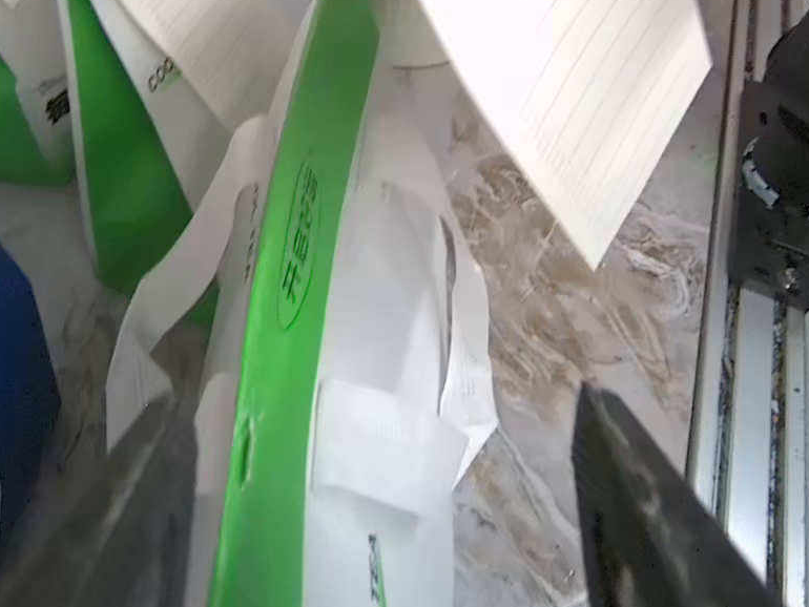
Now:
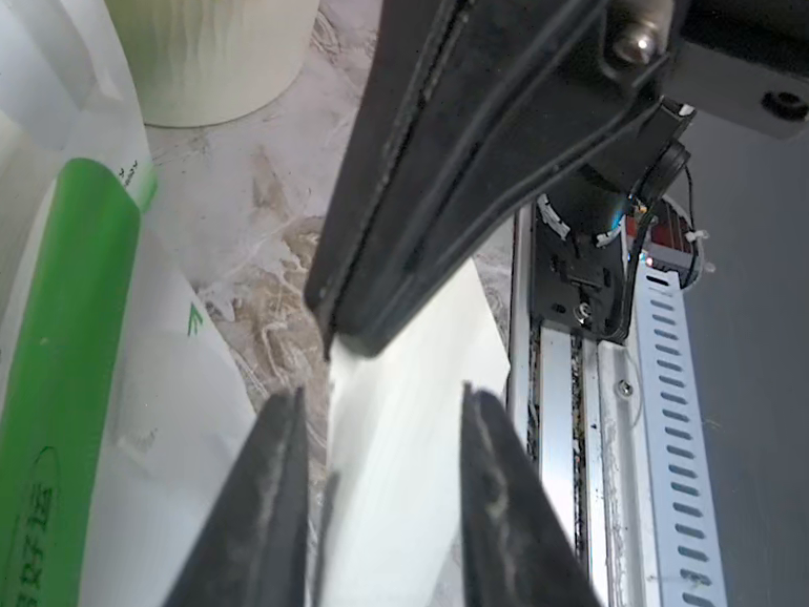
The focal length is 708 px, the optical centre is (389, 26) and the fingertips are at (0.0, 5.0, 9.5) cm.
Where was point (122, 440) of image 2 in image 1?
[363, 181]
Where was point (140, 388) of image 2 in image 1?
[377, 149]
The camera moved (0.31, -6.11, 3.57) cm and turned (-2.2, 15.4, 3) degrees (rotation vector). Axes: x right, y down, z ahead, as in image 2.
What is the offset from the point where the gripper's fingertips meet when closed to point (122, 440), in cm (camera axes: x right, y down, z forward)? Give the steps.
Match in image 1: (363, 181)
Lens distortion: small
Corrected for the turn = (363, 181) rotated by (2.2, -15.4, -3) degrees = (175, 165)
Shift in y = 165 − 440 = -275 px
Pixels from centre = 165 − 26 = 139 px
Depth = (focal length × move down − pixels from centre × move ahead) / shift = (708 × (-6.11) − 139 × 3.57) / (-275) = (-4325.88 − 496.23) / (-275) = -4822.11 / (-275) = 17.5 cm
Right of the camera ≈ -6.6 cm
Down from the camera ≈ 9.5 cm
From the fingertips = (right, down, depth) − fingertips = (-6.6, 9.5, 17.5) − (0.0, 5.0, 9.5) = (-6.6, 4.5, 8.0) cm
Would closing now pinch that exact spot? no
